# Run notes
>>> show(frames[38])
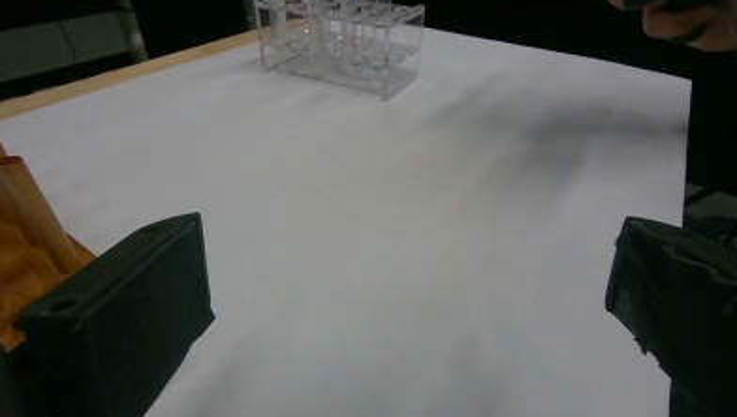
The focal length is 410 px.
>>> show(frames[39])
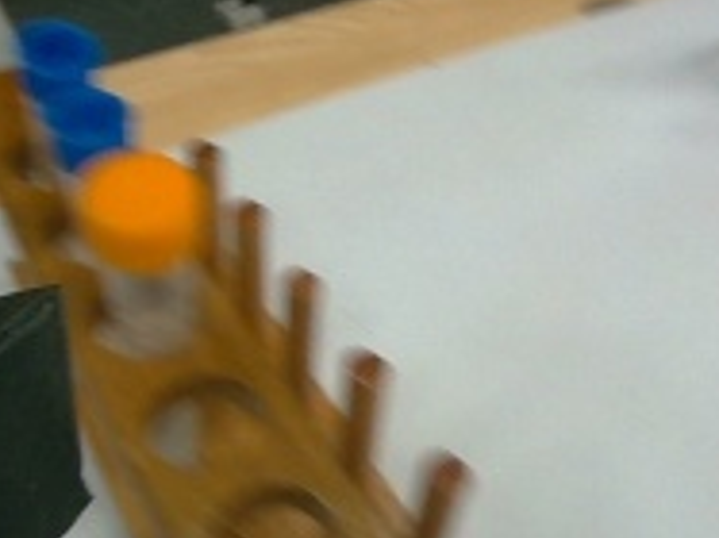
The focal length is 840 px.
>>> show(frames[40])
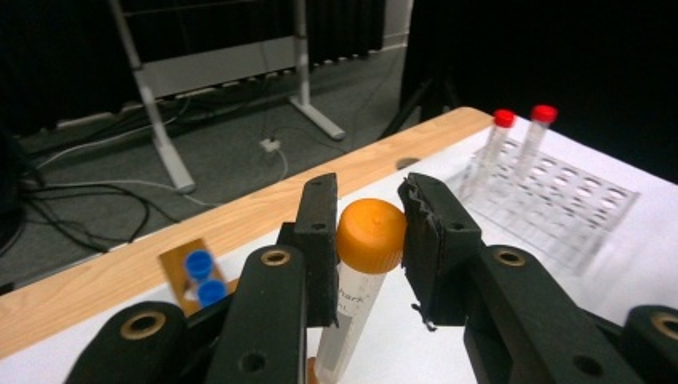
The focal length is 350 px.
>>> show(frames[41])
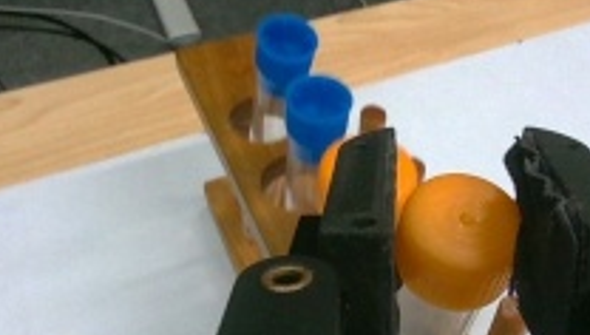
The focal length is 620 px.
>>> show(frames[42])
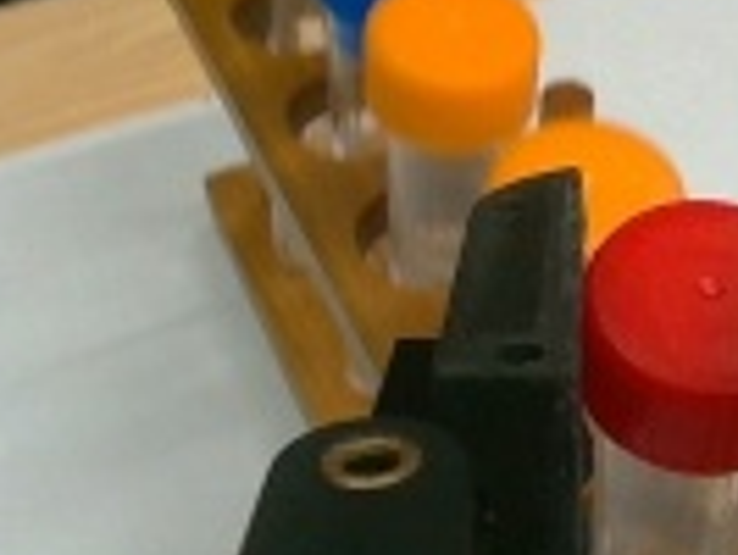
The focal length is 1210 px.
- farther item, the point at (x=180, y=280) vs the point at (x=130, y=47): The point at (x=130, y=47)
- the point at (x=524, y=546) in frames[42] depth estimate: 76 mm
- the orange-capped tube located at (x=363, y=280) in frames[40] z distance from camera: 100 mm
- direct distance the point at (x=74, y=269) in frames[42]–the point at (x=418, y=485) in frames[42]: 242 mm
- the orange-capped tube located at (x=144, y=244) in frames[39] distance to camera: 145 mm
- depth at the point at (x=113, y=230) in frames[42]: 308 mm
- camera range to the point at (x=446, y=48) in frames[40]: 1441 mm
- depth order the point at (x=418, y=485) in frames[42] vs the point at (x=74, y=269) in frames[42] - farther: The point at (x=74, y=269) in frames[42]
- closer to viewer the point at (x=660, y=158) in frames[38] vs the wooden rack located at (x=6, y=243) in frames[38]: The wooden rack located at (x=6, y=243) in frames[38]
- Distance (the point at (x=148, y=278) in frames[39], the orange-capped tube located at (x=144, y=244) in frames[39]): 10 mm
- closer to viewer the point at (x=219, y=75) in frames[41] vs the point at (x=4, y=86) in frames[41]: The point at (x=219, y=75) in frames[41]
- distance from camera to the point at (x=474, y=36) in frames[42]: 141 mm
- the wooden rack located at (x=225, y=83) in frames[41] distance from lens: 213 mm
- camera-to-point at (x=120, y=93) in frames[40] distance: 1824 mm
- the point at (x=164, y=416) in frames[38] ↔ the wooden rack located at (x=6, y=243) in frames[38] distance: 127 mm
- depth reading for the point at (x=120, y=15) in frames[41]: 1503 mm
